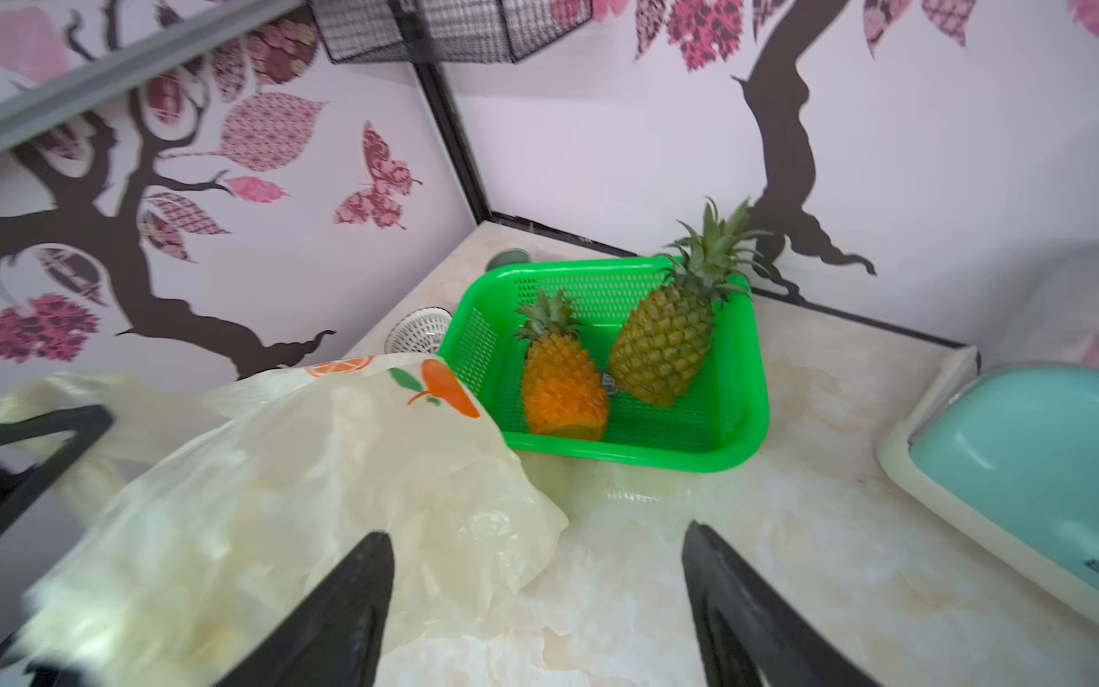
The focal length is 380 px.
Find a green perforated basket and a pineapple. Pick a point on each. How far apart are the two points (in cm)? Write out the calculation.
Green perforated basket: at (707, 433), depth ≈ 45.1 cm
Pineapple: at (562, 380), depth ≈ 42.8 cm
Gap across the image ≈ 18.2 cm
Depth gap = 45.1 - 42.8 = 2.3 cm
Total distance = √(gap across the image² + depth gap²) = √(18.2² + 2.3²) = 18.3 cm
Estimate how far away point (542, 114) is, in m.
0.63
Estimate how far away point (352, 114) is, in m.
0.64
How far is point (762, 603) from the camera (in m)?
0.07
